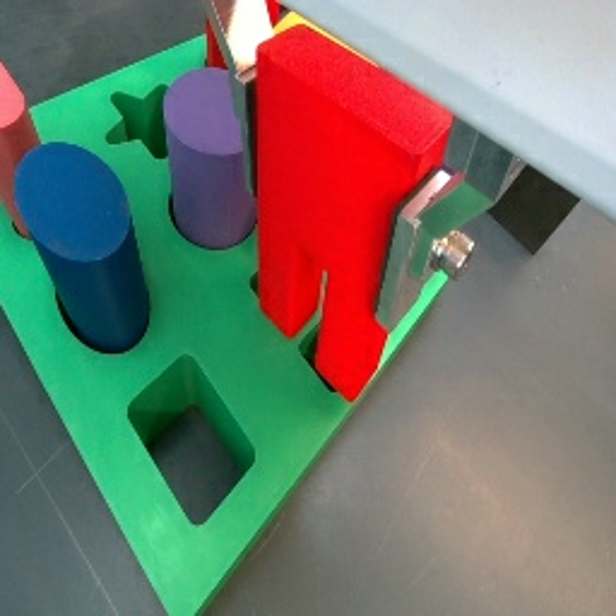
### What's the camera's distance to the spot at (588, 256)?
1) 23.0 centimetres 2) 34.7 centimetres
2

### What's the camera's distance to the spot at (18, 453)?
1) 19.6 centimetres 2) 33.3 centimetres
1

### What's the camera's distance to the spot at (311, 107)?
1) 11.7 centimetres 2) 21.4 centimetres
1

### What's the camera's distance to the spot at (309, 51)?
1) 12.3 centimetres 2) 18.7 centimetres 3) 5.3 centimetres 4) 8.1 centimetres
1

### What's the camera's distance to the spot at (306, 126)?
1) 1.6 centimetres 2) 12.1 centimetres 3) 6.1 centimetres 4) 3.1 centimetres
2

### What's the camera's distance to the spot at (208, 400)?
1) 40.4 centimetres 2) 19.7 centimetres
2

